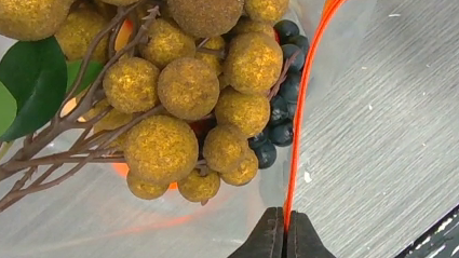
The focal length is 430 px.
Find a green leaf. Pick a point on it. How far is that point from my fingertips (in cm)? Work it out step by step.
Where the fingertips would meet: pixel (282, 217), depth ≈ 14.9 cm
Green leaf: pixel (32, 69), depth ≈ 14.6 cm
Ahead = object depth - fingertip depth = 14.6 - 14.9 = -0.3 cm
Right of the fingertips ≈ -8.7 cm
Down from the fingertips ≈ -5.2 cm
Total distance = √(ahead² + right² + down²) = √((-0.3)² + (-8.7)² + (-5.2)²) = 10.1 cm
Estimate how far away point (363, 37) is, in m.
0.343
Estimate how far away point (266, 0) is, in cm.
17.4
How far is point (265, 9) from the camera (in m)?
0.176
